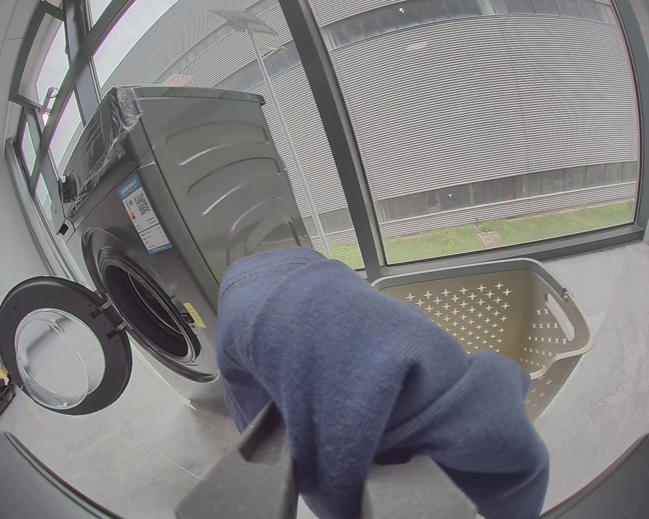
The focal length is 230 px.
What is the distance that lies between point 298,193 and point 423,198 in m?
0.521

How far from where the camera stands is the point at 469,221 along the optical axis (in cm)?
89.2

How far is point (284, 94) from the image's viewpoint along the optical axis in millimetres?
752

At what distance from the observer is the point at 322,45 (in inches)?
25.69

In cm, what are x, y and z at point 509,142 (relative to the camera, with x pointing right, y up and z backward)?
(71.2, 44.1, -69.0)

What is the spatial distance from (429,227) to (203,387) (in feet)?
3.336

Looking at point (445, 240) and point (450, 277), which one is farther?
point (445, 240)

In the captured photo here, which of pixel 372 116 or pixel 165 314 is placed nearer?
pixel 165 314

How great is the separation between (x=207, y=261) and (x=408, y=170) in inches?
32.03

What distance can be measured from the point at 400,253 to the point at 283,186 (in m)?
0.688

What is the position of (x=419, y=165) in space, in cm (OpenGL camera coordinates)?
(37.4, 36.6, -83.5)

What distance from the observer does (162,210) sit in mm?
262

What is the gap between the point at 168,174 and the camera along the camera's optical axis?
0.881 feet

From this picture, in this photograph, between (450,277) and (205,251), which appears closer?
(205,251)

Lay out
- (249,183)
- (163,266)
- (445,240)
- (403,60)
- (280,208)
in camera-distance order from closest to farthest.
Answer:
(163,266) → (249,183) → (280,208) → (403,60) → (445,240)

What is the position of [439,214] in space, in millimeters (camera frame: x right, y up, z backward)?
(486, 186, -913)

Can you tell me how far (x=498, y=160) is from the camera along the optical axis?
736mm

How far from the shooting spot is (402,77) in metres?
0.686

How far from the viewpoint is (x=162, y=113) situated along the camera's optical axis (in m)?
0.255

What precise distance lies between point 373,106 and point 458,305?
746 millimetres

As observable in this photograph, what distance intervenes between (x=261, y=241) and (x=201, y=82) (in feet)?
3.017

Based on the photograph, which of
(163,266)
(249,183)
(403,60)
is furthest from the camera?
(403,60)

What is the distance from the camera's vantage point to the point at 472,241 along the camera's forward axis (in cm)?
93.0
